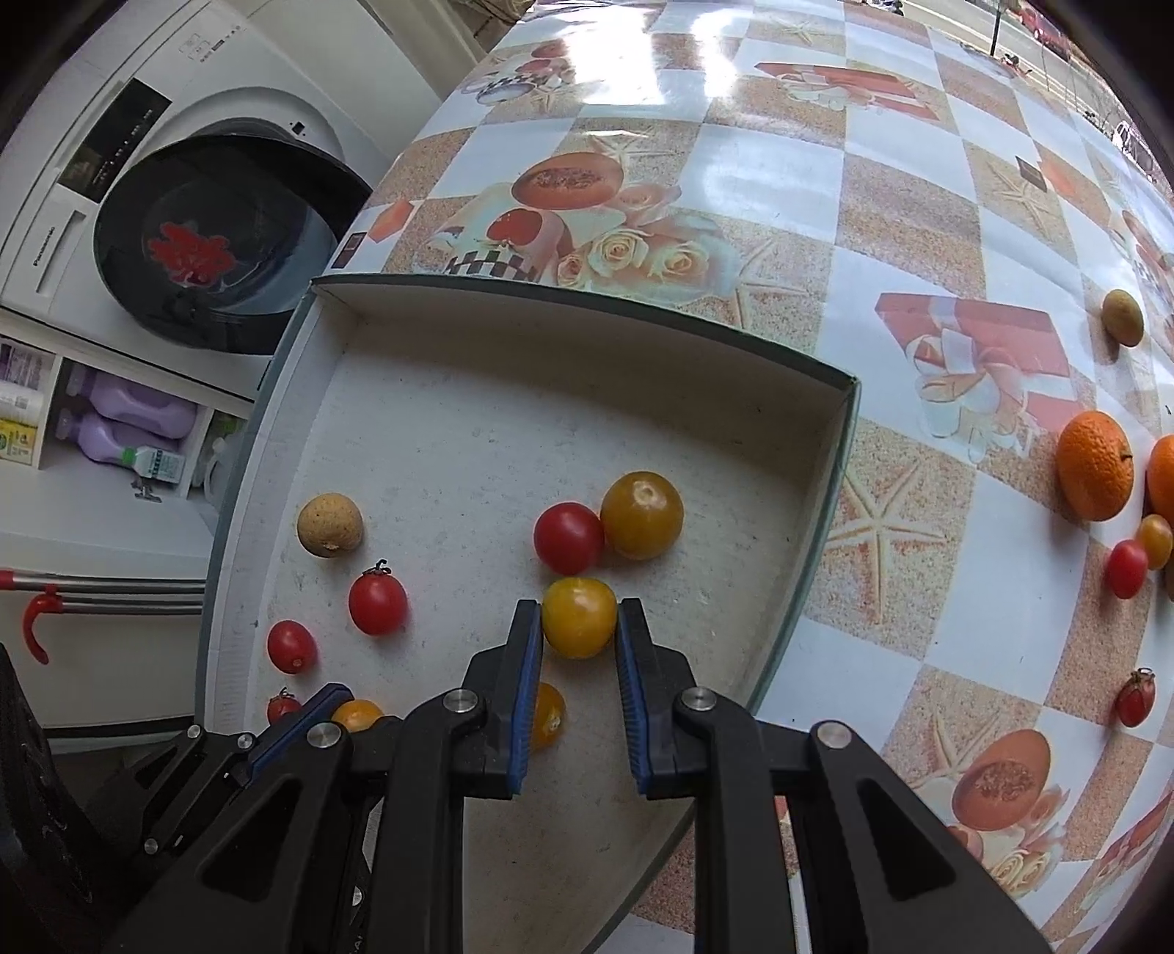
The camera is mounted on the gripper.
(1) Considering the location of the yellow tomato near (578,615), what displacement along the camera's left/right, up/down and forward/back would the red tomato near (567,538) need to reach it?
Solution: Right 3 millimetres, down 19 millimetres and back 8 millimetres.
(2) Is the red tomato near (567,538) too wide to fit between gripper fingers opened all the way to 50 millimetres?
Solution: No.
